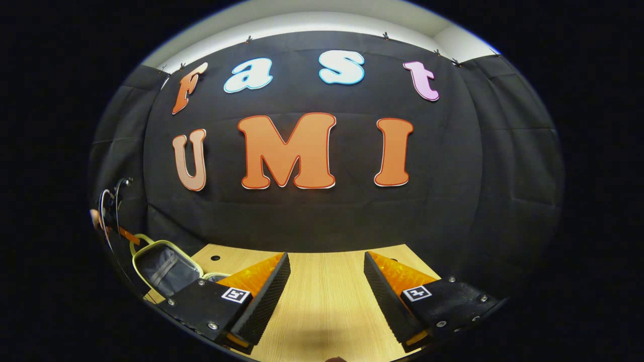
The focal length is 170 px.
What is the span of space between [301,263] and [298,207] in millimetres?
290

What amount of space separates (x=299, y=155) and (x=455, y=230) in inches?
38.74

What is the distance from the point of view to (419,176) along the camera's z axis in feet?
1.989

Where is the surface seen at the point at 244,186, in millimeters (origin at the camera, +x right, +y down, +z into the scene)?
(-303, 5, 573)

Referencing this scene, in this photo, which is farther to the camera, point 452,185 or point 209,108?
point 452,185

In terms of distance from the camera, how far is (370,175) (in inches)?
23.27

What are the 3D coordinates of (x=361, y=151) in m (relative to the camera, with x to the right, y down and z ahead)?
(0.142, -0.142, 0.566)

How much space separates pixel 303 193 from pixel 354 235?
312mm

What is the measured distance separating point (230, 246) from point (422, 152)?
1030 mm

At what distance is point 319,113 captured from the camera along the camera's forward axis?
522mm

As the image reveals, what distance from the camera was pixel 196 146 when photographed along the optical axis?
501mm

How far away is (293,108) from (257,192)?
1.261 ft

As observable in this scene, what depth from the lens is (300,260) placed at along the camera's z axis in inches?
25.19

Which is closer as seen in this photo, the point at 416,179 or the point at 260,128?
the point at 260,128

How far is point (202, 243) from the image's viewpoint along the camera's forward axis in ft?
2.113

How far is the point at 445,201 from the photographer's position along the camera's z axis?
64.4 cm

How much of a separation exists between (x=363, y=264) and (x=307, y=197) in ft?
1.342

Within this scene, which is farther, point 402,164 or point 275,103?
point 402,164

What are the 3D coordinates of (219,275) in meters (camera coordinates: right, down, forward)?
(-0.373, 0.366, 0.401)

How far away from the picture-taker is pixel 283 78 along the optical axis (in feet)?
1.583

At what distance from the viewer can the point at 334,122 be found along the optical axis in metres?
0.532
